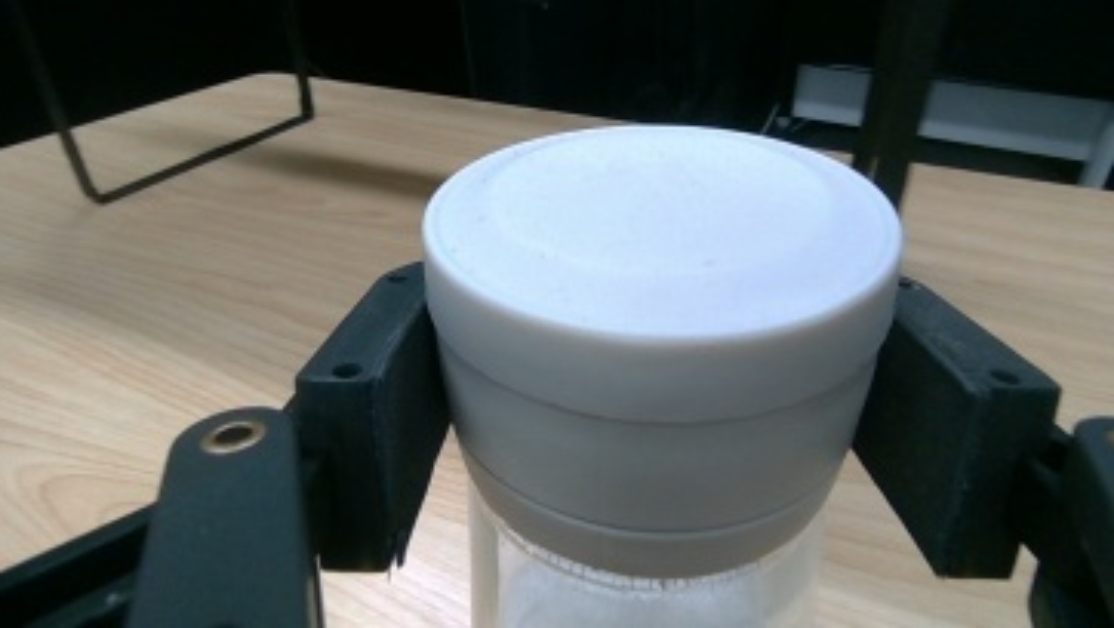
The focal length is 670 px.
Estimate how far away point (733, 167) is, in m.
0.085
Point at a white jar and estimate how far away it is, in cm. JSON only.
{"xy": [663, 260], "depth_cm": 6.8}
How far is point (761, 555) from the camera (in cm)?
7.4
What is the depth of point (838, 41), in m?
0.765
